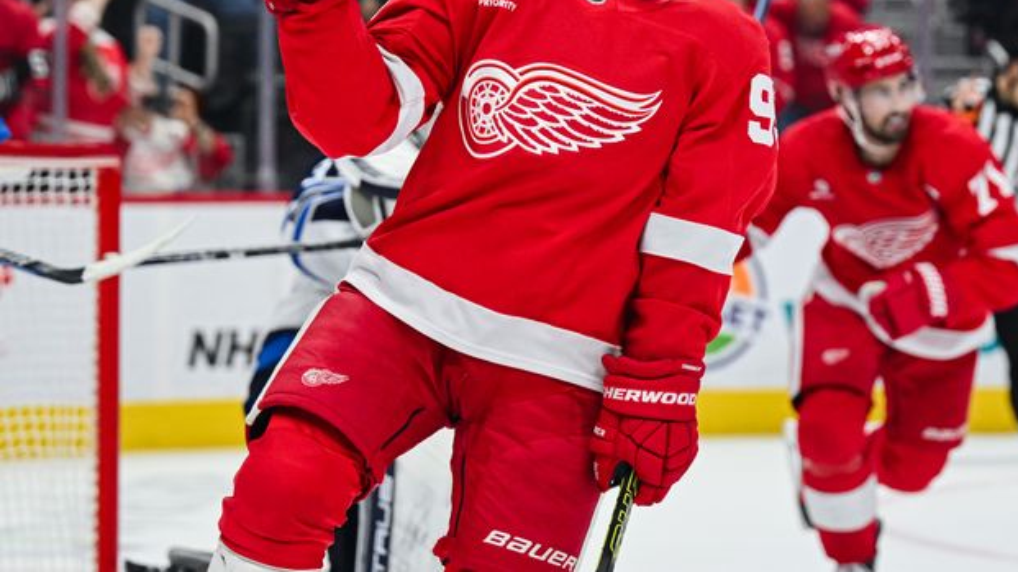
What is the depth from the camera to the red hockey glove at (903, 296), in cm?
960.9
